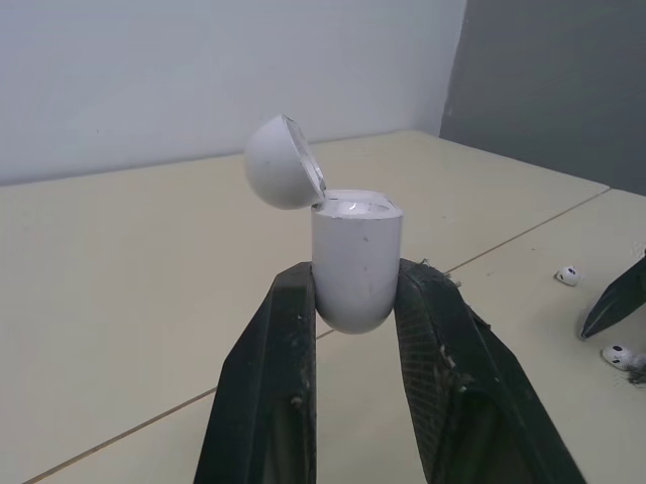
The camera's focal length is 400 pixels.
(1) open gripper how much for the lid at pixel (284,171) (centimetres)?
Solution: 1.4
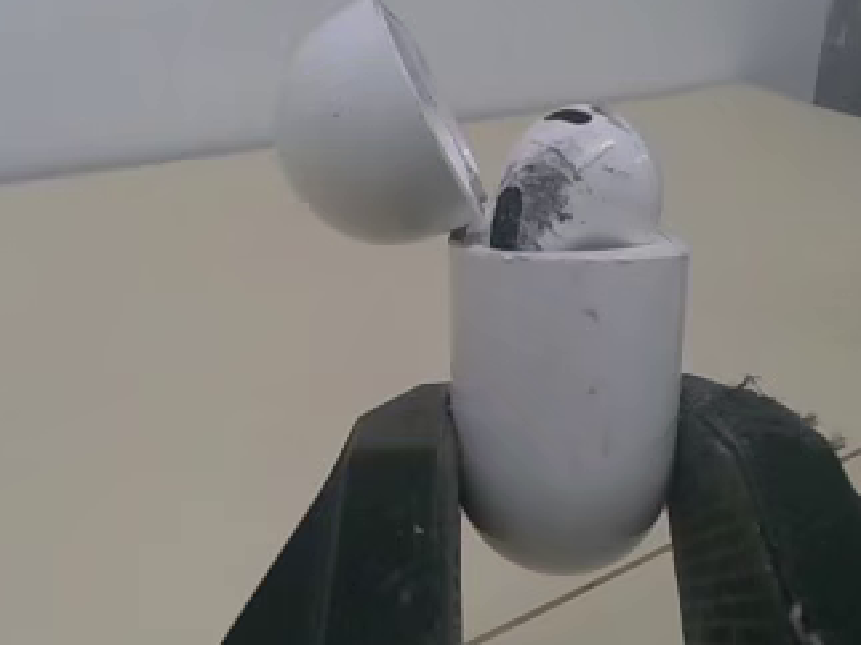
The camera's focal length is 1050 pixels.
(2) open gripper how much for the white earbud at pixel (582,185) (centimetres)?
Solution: 1.3
